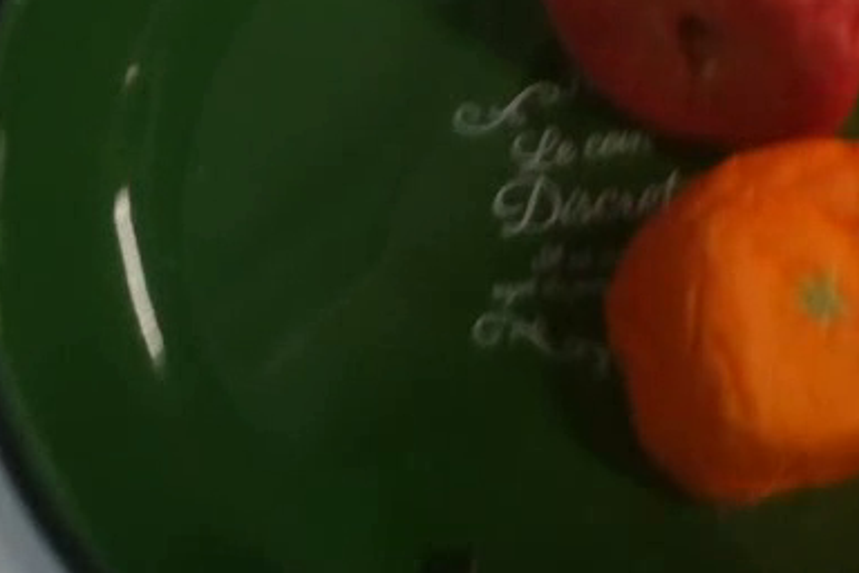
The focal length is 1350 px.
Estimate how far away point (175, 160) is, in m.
0.268
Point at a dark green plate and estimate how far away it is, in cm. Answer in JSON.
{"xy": [294, 204], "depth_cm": 27.0}
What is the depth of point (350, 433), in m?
0.261
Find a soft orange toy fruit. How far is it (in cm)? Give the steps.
Position in the image: (786, 310)
Edges: (744, 156), (831, 483)
Apparent size = sqrt((831 - 744)^2 + (483 - 156)^2) = 338 px
Actual size ≈ 6.1 cm
Distance from the camera = focal length * actual size / apparent size = 1350 * 6.1 / 338 = 24.4 cm
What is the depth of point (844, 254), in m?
0.229
